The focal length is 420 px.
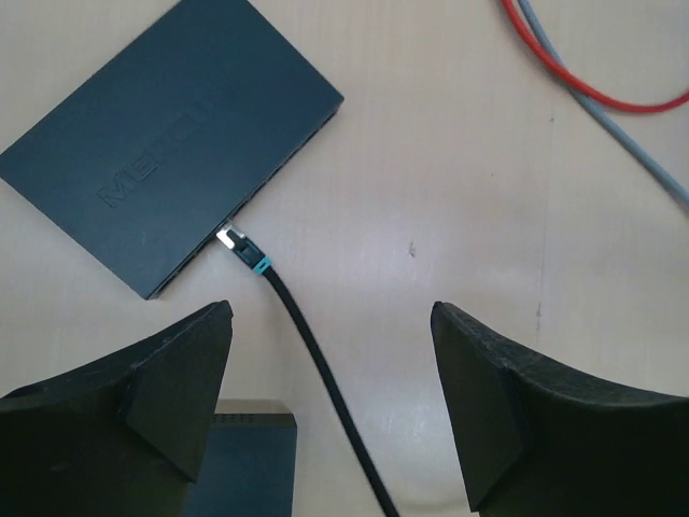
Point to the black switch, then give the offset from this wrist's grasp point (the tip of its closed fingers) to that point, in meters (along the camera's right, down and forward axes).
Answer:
[162, 140], offset (-0.092, -0.082, 0.072)

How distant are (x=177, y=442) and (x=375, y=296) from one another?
0.580 feet

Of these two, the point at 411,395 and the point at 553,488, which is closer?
the point at 553,488

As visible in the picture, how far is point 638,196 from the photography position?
31.6cm

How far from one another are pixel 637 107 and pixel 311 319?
290 mm

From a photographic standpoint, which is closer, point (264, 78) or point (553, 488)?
point (553, 488)

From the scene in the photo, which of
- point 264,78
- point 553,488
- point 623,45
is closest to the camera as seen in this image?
point 553,488

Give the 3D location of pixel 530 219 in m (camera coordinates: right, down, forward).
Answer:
(0.128, -0.032, 0.295)

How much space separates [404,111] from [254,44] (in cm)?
10.2

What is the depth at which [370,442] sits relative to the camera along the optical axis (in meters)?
0.26

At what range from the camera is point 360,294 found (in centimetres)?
26.5

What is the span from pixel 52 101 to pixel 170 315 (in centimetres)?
13.5

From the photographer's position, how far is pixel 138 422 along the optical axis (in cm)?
8.4

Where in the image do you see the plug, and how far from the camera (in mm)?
[242,246], 241 mm

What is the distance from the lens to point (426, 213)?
27.8cm

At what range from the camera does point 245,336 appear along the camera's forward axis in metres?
0.25

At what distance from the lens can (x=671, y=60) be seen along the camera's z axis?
328 millimetres

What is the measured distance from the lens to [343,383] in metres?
0.26

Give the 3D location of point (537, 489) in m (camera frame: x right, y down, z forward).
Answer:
(0.032, 0.038, 0.071)
